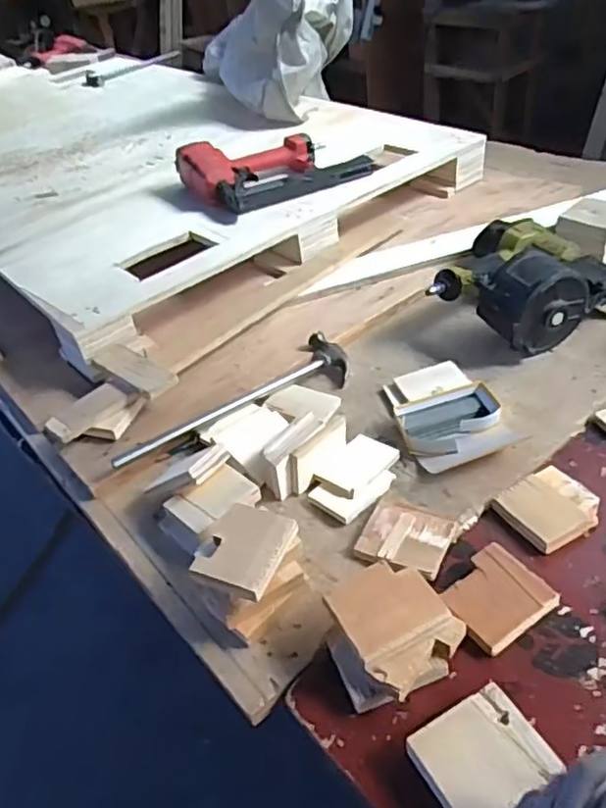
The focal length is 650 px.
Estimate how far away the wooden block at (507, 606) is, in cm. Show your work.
Edges: (472, 556), (539, 621)
Actual size parallel to the image plane ≈ 9.2 cm
Apparent size = √((539 − 472)² + (621 − 556)²) = 93 px
Depth = focal length × actual size / apparent size = 650 × 9.2 / 93 = 64.3 cm
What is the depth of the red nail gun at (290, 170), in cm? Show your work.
Edges: (180, 180), (380, 165)
Actual size parallel to the image plane ≈ 37.0 cm
Apparent size = √((380 − 180)² + (180 − 165)²) = 201 px
Depth = focal length × actual size / apparent size = 650 × 37.0 / 201 = 119.7 cm
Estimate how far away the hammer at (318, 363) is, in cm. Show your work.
Edges: (111, 462), (347, 375)
Actual size parallel to the image plane ≈ 35.1 cm
Apparent size = √((347 − 111)² + (462 − 375)²) = 252 px
Depth = focal length × actual size / apparent size = 650 × 35.1 / 252 = 90.5 cm
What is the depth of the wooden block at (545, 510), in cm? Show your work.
Edges: (520, 480), (581, 537)
Actual size parallel to the image plane ≈ 9.1 cm
Apparent size = √((581 − 520)² + (537 − 480)²) = 83 px
Depth = focal length × actual size / apparent size = 650 × 9.1 / 83 = 71.3 cm
